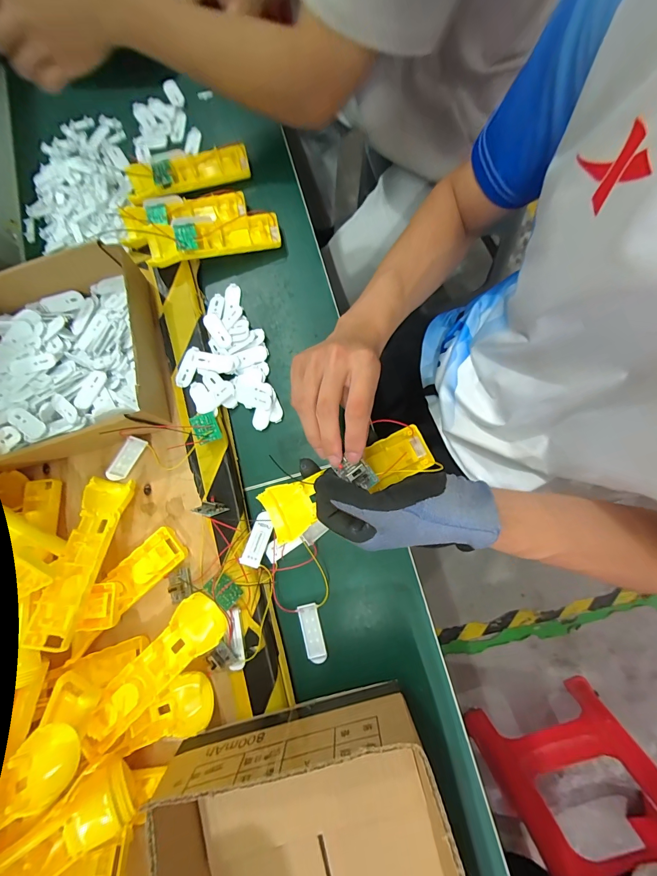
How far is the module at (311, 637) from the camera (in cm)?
35.3
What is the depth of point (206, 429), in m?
0.375
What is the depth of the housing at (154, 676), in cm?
33.0
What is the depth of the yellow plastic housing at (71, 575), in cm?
34.4
